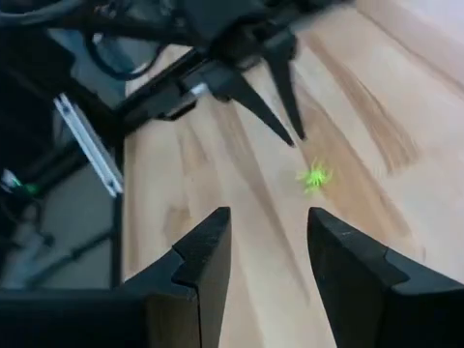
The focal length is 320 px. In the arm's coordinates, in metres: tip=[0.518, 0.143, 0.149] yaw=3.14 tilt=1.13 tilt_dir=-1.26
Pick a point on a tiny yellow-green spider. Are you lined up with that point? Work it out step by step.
Tiny yellow-green spider: pixel (316, 177)
Spot straight below the gripper: (385, 319)
Error right in the image ≈ -0.027 m
Error up in the image ≈ 0.125 m
Image right, in the arm's axes = (cos(yaw), sin(yaw)) = (cos(3.14), sin(3.14)) = (-1.000, 0.002)
Image up, in the arm's axes = (-sin(yaw), cos(yaw)) = (-0.002, -1.000)
Move = error right · image right + error up · image up = -0.027 · (-1.000, 0.002) + 0.125 · (-0.002, -1.000) = (0.027, -0.125) m
New position = tip + move = (0.518, 0.143) + (0.027, -0.125) = (0.545, 0.018) m
Length of the move = √(0.027² + (-0.125)²) = 0.128 m
Lined up (within 0.02 m)? 0.128 ≥ 0.02, so no
